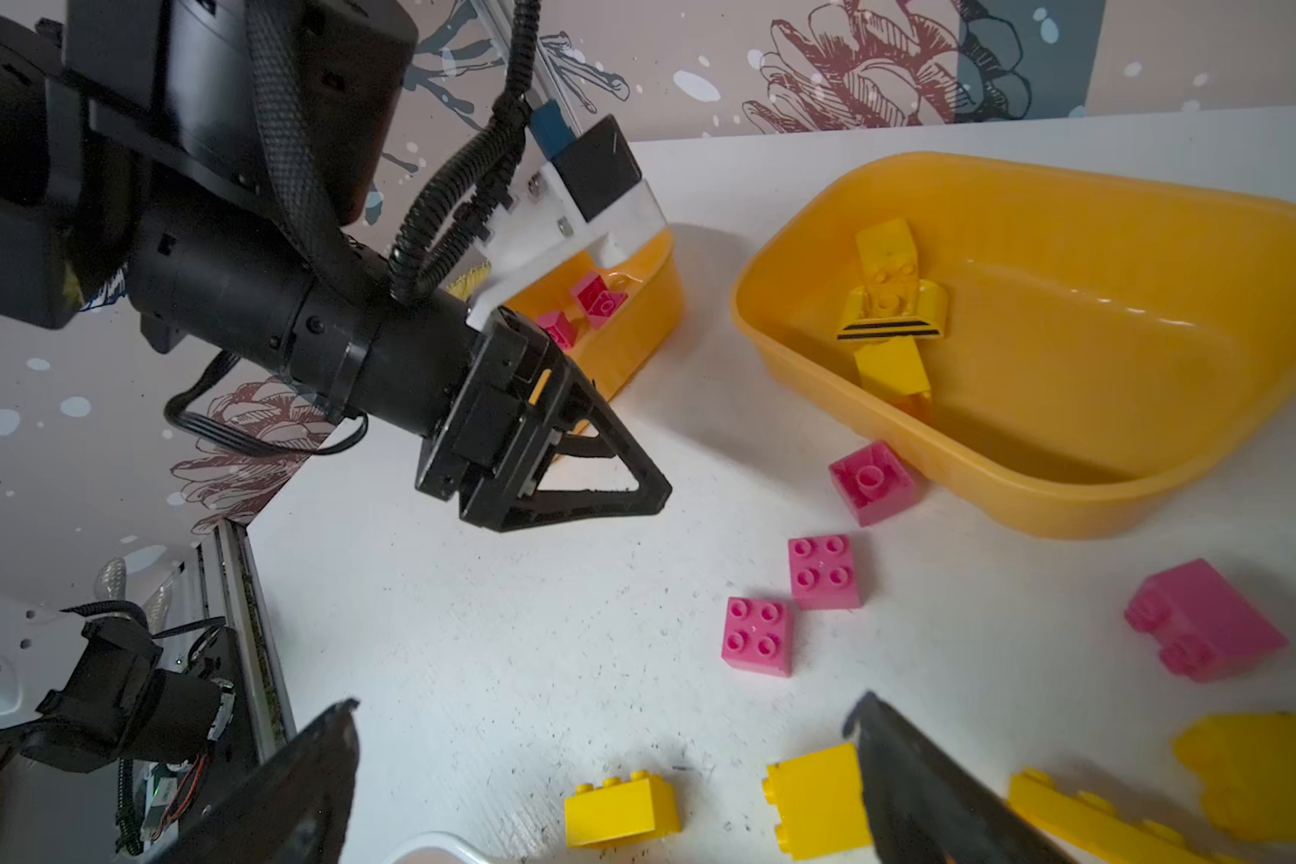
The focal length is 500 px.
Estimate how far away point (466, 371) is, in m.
0.19
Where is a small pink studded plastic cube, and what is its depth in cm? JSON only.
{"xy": [757, 641], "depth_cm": 25.7}
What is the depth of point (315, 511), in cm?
58.6
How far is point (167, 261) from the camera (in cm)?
15.7
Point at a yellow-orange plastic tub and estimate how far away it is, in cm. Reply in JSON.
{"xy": [1140, 300], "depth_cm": 26.5}
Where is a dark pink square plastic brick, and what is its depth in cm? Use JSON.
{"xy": [822, 560], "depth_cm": 26.6}
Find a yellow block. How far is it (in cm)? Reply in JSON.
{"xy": [812, 787], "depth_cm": 20.8}
